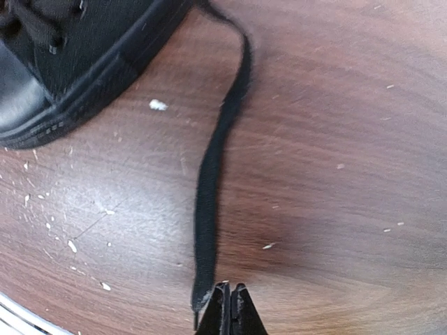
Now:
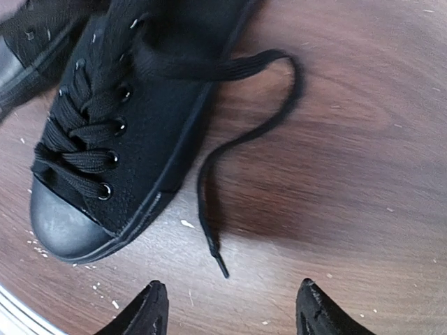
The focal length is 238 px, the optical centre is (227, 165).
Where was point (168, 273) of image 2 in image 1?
[134, 180]
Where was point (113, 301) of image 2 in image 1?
[69, 241]
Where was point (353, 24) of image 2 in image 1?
out of view
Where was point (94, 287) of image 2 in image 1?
[48, 225]
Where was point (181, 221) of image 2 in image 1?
[150, 101]
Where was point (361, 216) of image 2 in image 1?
[362, 88]
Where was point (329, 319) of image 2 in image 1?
on the gripper
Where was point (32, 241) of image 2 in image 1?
out of view
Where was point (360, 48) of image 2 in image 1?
out of view
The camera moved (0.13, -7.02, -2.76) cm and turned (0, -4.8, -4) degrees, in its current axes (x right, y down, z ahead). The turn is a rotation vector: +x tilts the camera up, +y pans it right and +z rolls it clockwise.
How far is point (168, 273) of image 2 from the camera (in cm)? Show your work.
Match in image 1: (134, 180)
Lens distortion: too large to triangulate
Depth by eye ≈ 15.0 cm
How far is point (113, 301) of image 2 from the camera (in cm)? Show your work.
Match in image 1: (69, 241)
Lens distortion: too large to triangulate
Depth by eye ≈ 15.8 cm
